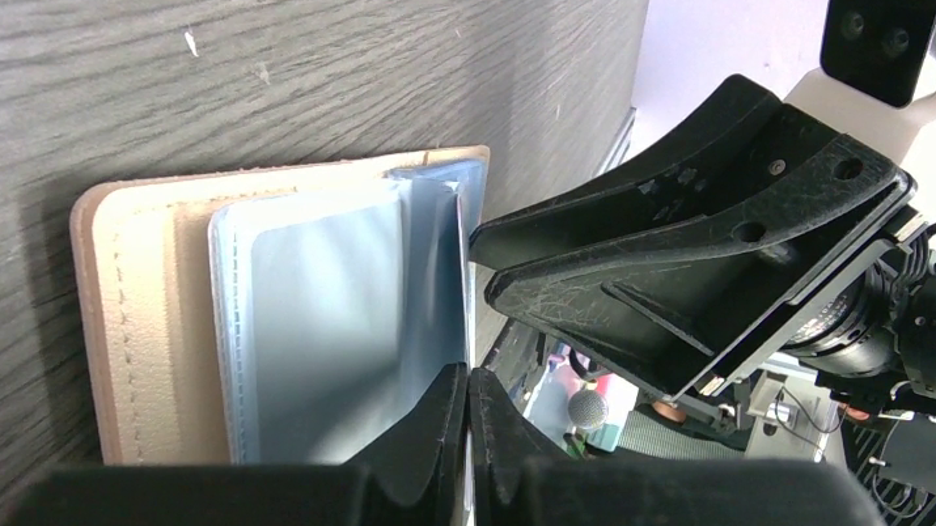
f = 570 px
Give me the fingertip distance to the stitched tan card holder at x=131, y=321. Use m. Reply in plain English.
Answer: Straight-line range from the fingertips to the stitched tan card holder at x=131, y=321: 0.09 m.
